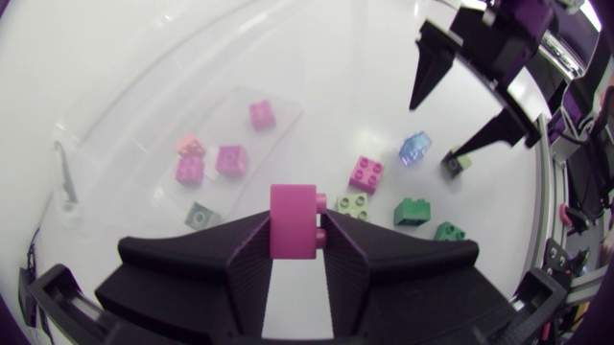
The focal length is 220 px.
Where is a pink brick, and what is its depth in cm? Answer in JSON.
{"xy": [366, 177], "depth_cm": 22.6}
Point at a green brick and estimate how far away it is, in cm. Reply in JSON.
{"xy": [413, 211], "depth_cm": 18.8}
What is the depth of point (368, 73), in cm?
34.1
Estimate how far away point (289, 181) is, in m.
0.254
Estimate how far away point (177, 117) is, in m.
0.339
